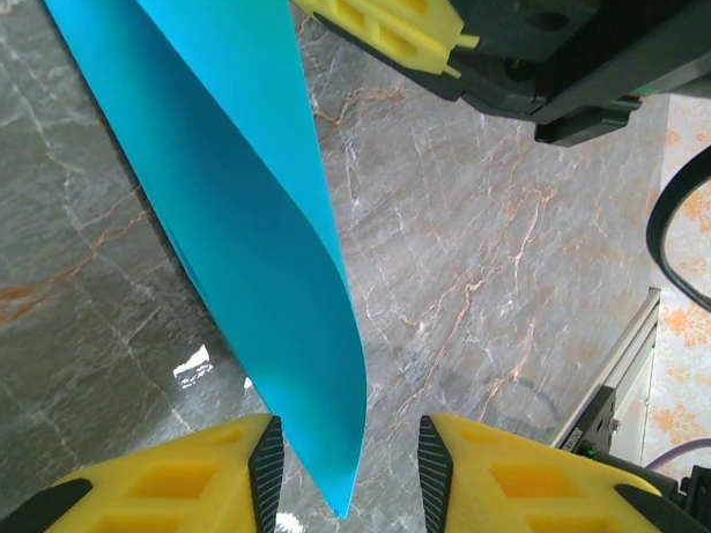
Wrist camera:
**Question:** From where this photo was taken, how far away is the surface at (600,363) (cm)? Just the number.
**Answer:** 38.2

**Question:** Is the surface at (622,303) nearer to the camera than the surface at (283,391), or the other way round?
**Answer:** surface at (283,391)

**Question:** How far apart are the surface at (56,81) and the surface at (649,416) in real space, point to point (cm)? Just the number.
**Answer:** 71.7

**Question:** Of the two, the surface at (649,416) and the surface at (56,81), which is closest to the camera?
**Answer:** surface at (56,81)

**Question:** Which object has the greater depth, the surface at (565,224) or the surface at (103,187)?
**Answer:** surface at (565,224)

**Question:** dist the surface at (622,303) to the surface at (600,363) (cm)? Just the number.
**Answer:** 6.8

